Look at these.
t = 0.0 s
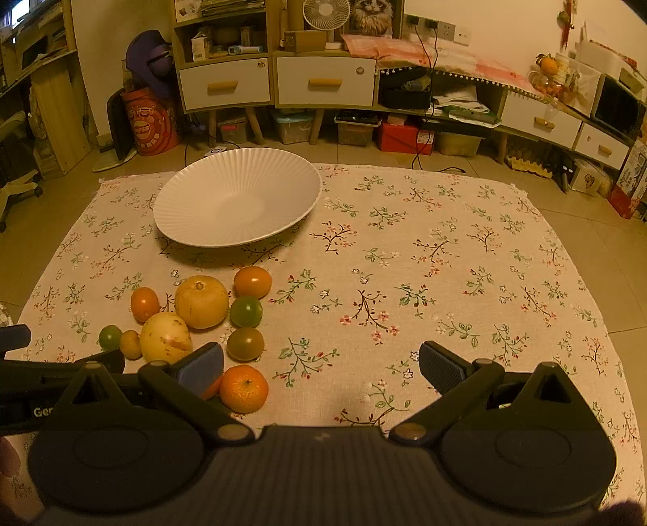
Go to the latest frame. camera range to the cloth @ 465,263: 32cm
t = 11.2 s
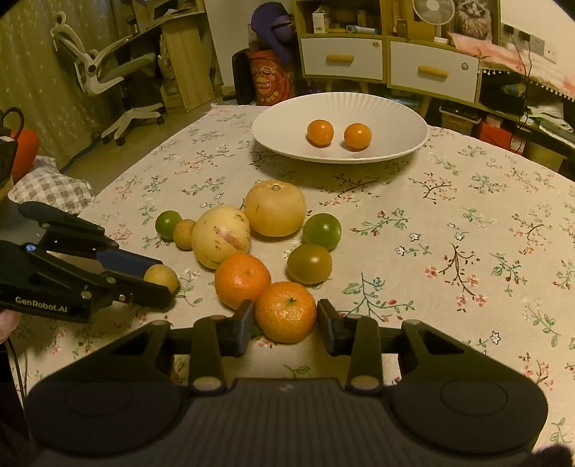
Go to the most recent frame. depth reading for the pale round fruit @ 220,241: 19cm
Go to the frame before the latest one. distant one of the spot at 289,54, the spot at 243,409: The spot at 289,54
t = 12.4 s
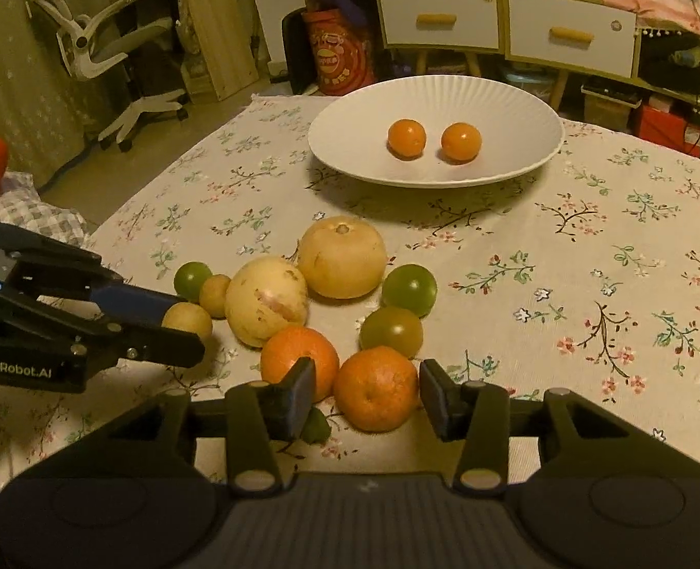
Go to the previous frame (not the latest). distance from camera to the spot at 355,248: 20cm
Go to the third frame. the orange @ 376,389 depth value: 15cm
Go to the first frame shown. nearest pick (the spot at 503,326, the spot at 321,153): The spot at 503,326
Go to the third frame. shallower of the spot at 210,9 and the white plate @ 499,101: The white plate @ 499,101
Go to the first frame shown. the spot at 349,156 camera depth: 113cm
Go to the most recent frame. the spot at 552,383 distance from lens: 16cm
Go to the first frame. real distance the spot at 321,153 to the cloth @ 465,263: 96cm
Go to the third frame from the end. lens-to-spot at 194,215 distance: 35cm
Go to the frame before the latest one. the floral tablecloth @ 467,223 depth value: 20cm
